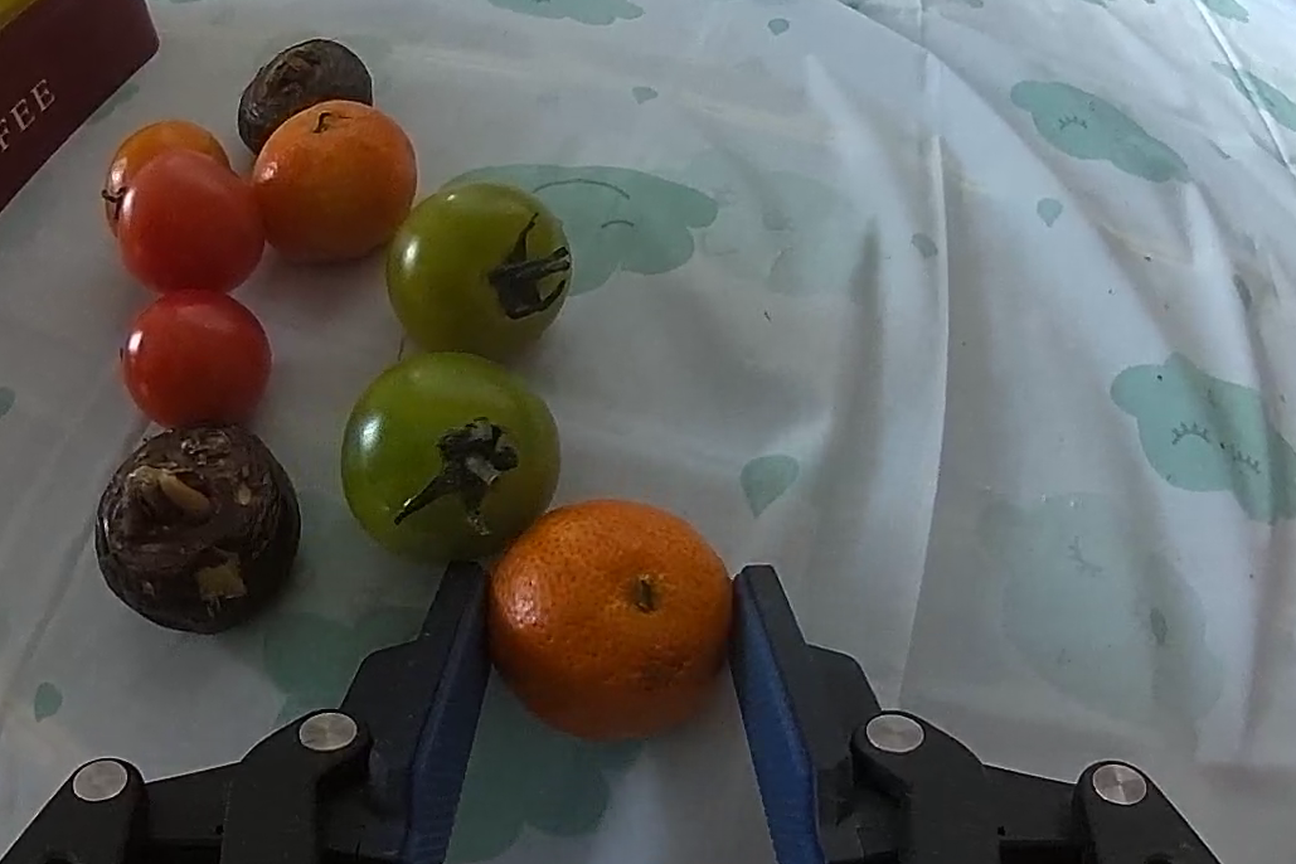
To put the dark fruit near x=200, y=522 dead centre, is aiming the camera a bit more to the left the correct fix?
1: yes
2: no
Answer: 1
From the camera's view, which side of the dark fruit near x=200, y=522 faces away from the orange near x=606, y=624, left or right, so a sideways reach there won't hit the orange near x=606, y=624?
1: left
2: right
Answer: 1
